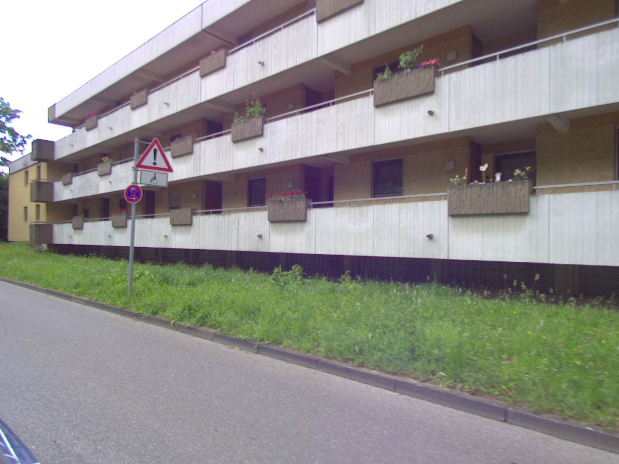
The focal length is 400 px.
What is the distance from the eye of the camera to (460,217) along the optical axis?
8405 mm

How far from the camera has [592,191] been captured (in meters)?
8.08

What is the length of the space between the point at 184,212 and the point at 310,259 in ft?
18.5

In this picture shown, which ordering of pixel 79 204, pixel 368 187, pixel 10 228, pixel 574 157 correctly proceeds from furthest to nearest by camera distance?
pixel 10 228
pixel 79 204
pixel 368 187
pixel 574 157

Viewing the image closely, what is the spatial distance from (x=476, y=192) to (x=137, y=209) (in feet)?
61.9

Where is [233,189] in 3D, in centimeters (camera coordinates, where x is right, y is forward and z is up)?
(-305, 1616, 169)

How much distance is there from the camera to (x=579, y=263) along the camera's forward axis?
701 cm

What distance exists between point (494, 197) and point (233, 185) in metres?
10.7

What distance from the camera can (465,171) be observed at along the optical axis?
388 inches

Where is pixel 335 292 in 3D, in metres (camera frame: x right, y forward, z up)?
(0.52, 8.02, -1.18)

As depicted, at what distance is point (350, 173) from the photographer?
12.2 metres

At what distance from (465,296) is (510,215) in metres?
1.99

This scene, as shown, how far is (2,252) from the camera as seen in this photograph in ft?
84.1

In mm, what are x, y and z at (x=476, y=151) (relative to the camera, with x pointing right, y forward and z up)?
(4504, 10683, 2099)

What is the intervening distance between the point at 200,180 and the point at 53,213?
653 inches

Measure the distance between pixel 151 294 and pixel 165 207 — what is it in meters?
12.1

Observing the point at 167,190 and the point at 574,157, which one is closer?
the point at 574,157

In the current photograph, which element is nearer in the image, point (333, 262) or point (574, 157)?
point (574, 157)

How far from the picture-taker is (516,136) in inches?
394

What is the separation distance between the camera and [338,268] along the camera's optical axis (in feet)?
41.7

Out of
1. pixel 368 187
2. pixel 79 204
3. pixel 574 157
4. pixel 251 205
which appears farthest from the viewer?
pixel 79 204

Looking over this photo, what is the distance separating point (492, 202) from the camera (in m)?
7.90

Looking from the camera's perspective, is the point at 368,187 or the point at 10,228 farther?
the point at 10,228
